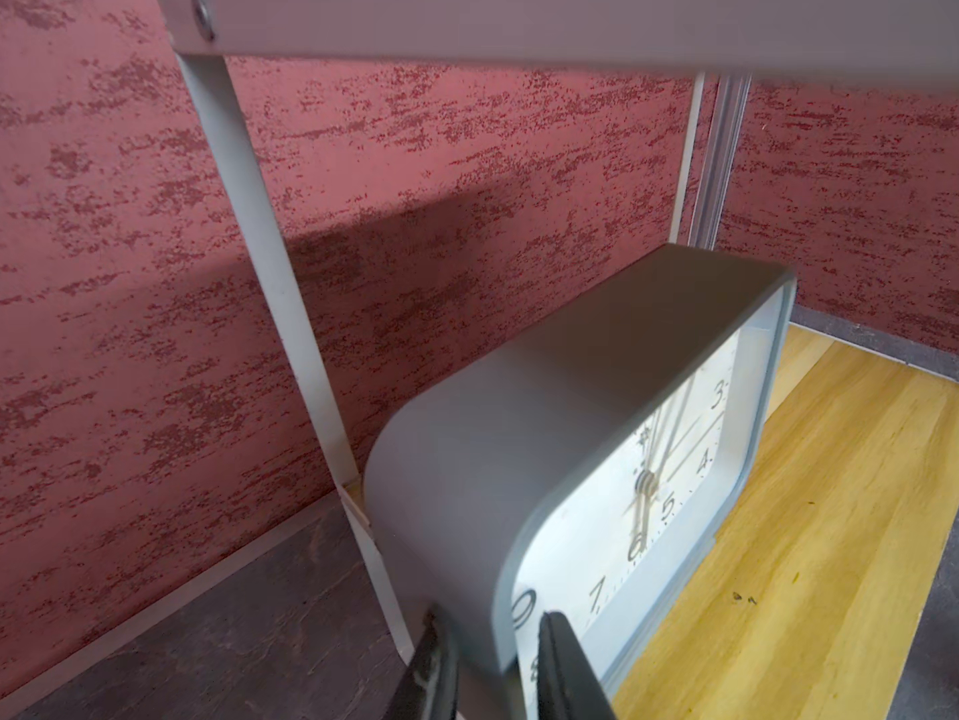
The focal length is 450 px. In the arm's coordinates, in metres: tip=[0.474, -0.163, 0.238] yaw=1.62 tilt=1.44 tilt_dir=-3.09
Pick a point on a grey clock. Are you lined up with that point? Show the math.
Grey clock: pixel (554, 411)
Where the gripper would land if lowered straight down: (498, 635)
Error right in the image ≈ 0.014 m
Error up in the image ≈ 0.024 m
Image right, in the arm's axes = (cos(yaw), sin(yaw)) = (cos(1.62), sin(1.62)) = (-0.049, 0.999)
Image up, in the arm's axes = (-sin(yaw), cos(yaw)) = (-0.999, -0.049)
Move = error right * image right + error up * image up = 0.014 * (-0.049, 0.999) + 0.024 * (-0.999, -0.049) = (-0.025, 0.013) m
Target = tip + move = (0.474, -0.163) + (-0.025, 0.013) = (0.449, -0.150) m
Length of the move = sqrt((-0.025)^2 + 0.013^2) = 0.028 m
Lined up (within 0.02 m)? 0.028 >= 0.02, so no
